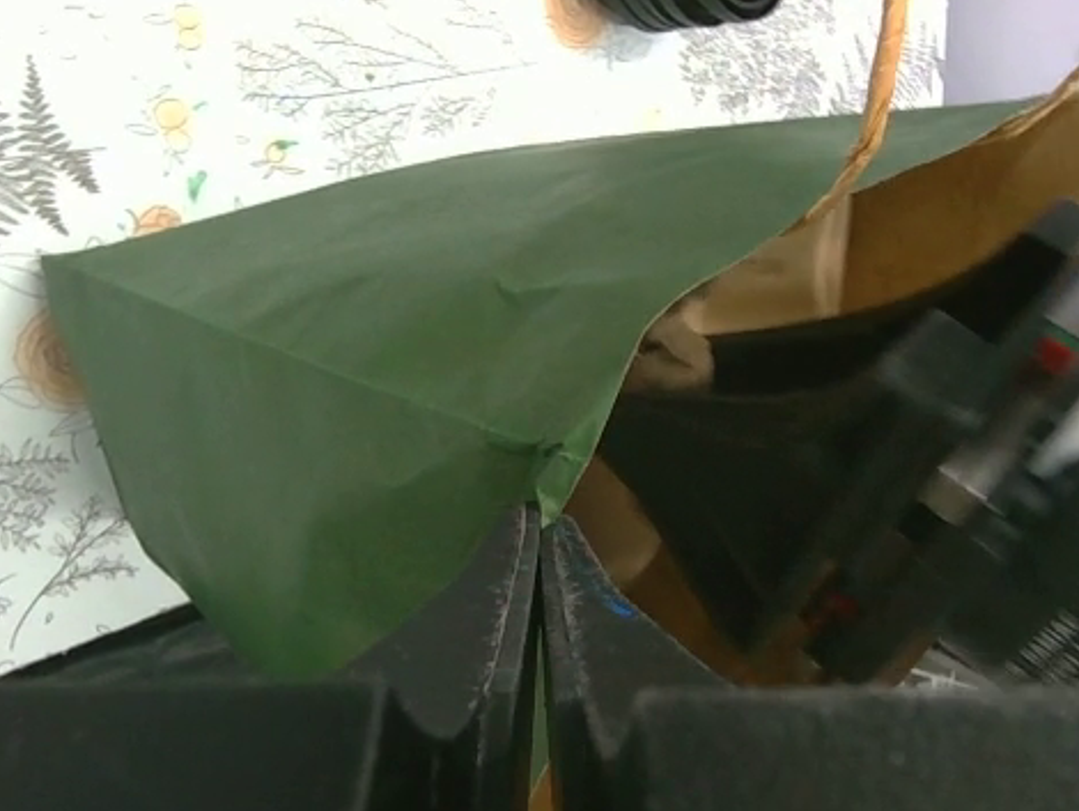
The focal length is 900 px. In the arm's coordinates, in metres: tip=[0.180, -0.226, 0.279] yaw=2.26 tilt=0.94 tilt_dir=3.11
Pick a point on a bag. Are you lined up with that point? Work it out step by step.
Bag: pixel (338, 375)
Going straight down, the gripper lands at: (82, 352)
Error right in the image ≈ -0.008 m (as if seen from straight overhead; perspective puts the point's pixel right of the landing spot)
Error up in the image ≈ 0.020 m (as if seen from straight overhead; perspective puts the point's pixel below the landing spot)
Image right, in the arm's axes = (cos(yaw), sin(yaw)) = (cos(2.26), sin(2.26)) = (-0.636, 0.772)
Image up, in the arm's axes = (-sin(yaw), cos(yaw)) = (-0.772, -0.636)
Move = error right · image right + error up · image up = -0.008 · (-0.636, 0.772) + 0.020 · (-0.772, -0.636) = (-0.010, -0.019) m
New position = tip + move = (0.180, -0.226) + (-0.010, -0.019) = (0.170, -0.245) m
Distance to move = √((-0.010)² + (-0.019)²) = 0.021 m
Lined up (within 0.02 m)? 0.021 ≥ 0.02, so no
